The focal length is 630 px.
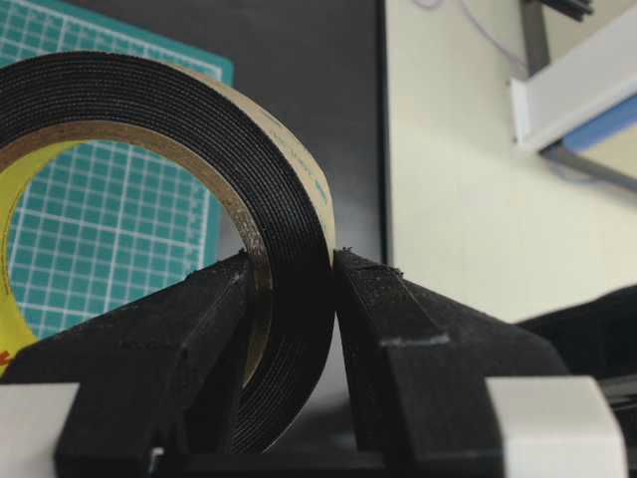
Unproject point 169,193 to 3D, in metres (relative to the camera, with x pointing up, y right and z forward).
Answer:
(0.025, -0.081, 0.376)

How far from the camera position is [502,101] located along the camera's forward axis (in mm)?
1917

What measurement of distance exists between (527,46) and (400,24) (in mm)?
525

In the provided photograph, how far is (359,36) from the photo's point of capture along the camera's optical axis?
50.9 centimetres

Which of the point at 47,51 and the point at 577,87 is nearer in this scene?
the point at 47,51

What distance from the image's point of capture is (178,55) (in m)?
0.415

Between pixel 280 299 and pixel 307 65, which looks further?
pixel 307 65

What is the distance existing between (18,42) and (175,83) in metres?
0.271

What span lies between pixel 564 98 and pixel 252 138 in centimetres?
180.4

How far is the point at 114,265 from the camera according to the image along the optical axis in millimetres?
346

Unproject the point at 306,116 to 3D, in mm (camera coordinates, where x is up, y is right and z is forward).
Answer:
(86, 0, 454)

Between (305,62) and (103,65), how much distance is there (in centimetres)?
34.2

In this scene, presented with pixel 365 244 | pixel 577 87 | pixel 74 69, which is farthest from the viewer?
pixel 577 87

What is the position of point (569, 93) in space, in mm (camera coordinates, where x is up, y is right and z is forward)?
(392, 728, 1742)

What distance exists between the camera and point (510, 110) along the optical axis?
192.0 centimetres

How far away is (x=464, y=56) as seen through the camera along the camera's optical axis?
6.217 ft

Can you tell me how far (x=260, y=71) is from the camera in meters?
0.447

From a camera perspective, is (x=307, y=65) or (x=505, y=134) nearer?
(x=307, y=65)

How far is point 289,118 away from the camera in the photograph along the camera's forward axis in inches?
17.55

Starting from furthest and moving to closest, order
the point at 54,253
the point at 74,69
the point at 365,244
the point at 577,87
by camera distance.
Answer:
the point at 577,87
the point at 365,244
the point at 54,253
the point at 74,69

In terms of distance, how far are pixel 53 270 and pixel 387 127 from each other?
0.271 metres

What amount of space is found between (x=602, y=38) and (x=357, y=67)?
1436mm

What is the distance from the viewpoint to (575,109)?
1709 millimetres
